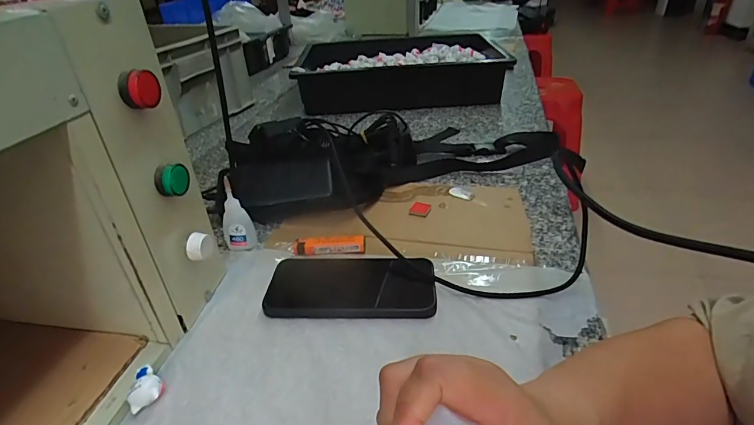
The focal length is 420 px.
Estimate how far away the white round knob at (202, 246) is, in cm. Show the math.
Edge pixels: (185, 246), (216, 246)
True size ≈ 2.8 cm
Size in pixels = 216 - 185 = 31 px
Depth = focal length * true size / size in pixels = 420 * 2.8 / 31 = 37.9 cm
